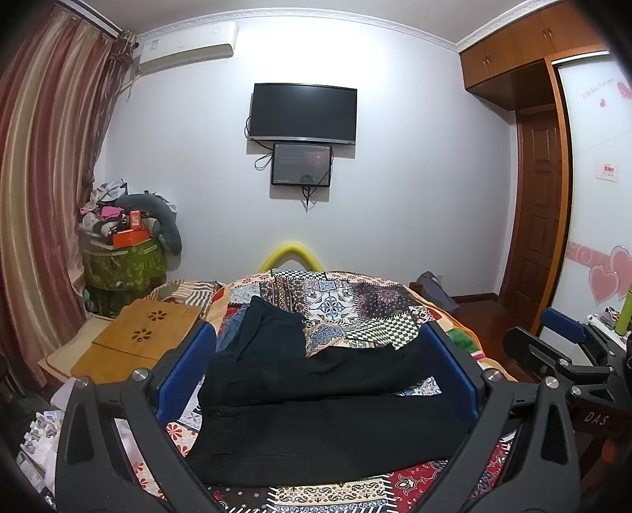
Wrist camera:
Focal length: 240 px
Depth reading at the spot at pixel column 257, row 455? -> I'd estimate 0.25 m.
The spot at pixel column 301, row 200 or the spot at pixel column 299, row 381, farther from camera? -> The spot at pixel column 301, row 200 is the more distant one.
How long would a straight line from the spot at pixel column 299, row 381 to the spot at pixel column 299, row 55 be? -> Roughly 1.99 m.
